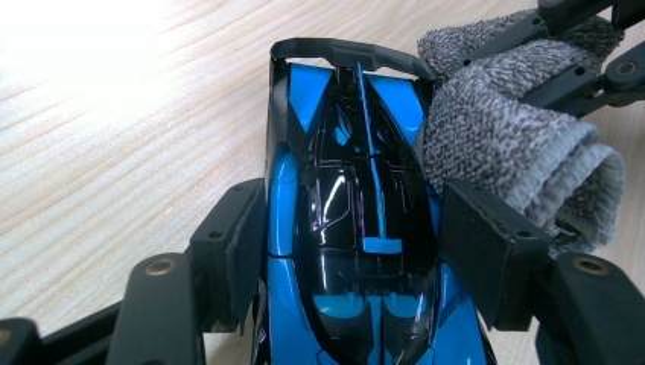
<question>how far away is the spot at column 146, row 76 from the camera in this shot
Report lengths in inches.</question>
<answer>5.9</answer>
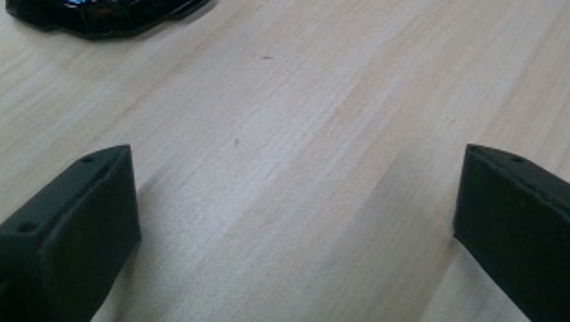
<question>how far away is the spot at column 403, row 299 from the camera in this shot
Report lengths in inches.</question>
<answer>4.0</answer>
